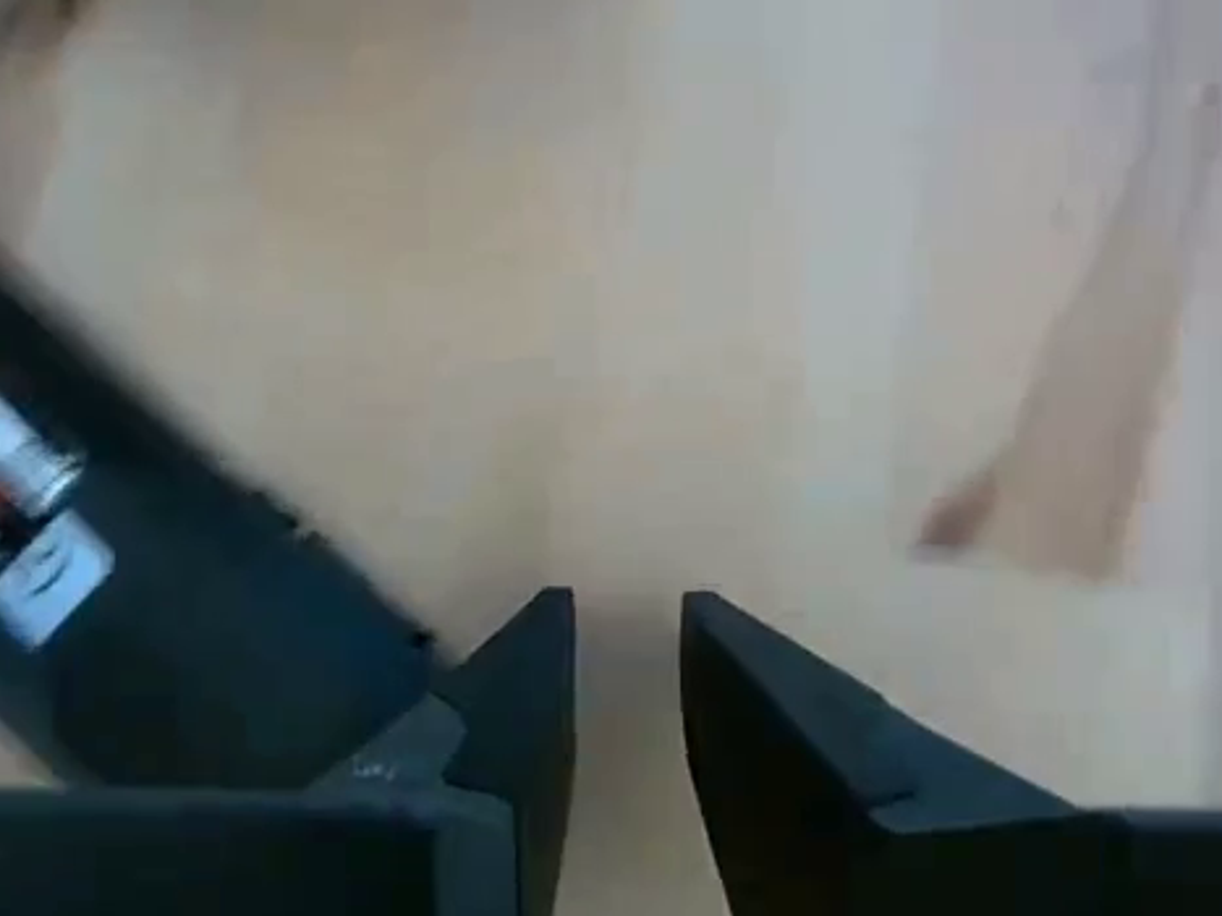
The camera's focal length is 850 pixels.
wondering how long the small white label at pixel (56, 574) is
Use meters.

Approximately 0.015 m.

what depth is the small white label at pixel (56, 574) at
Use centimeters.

About 10.4 cm from the camera.

